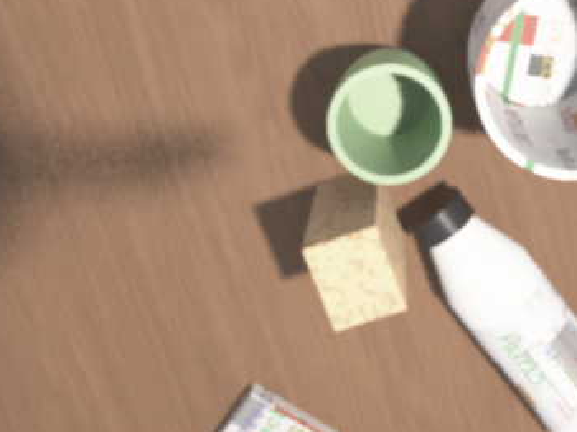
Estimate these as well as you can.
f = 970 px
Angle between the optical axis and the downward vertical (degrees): 20 deg
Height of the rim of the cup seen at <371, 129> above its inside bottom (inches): 2 inches
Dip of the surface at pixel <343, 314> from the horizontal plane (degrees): 0 deg
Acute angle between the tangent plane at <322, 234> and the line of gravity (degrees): 1 deg
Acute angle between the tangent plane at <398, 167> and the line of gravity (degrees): 1 deg
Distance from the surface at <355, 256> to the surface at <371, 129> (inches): 4 inches
